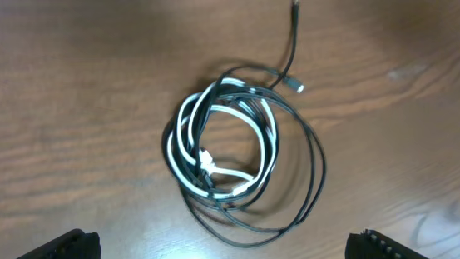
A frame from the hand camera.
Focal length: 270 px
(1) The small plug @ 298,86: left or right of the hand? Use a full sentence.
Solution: Horizontally, the small plug @ 298,86 is offset from the gripper to the right.
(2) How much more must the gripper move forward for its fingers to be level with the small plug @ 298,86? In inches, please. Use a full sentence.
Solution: Counting only the direction the gripper points, the small plug @ 298,86 is ahead of the jaw tips by 10.8 inches.
